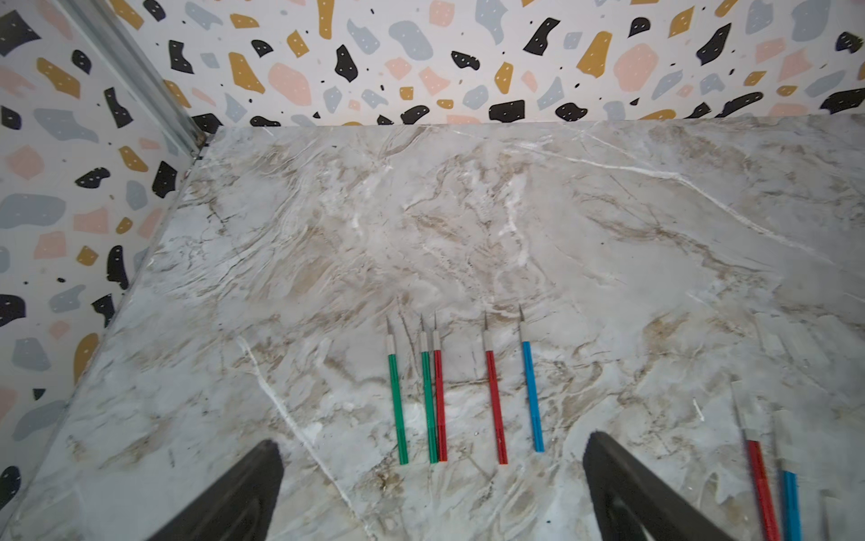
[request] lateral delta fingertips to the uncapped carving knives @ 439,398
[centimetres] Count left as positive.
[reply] -1.1
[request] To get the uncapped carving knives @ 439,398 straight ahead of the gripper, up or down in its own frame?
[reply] down
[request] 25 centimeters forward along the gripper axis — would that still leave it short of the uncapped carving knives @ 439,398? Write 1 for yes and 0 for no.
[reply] 0
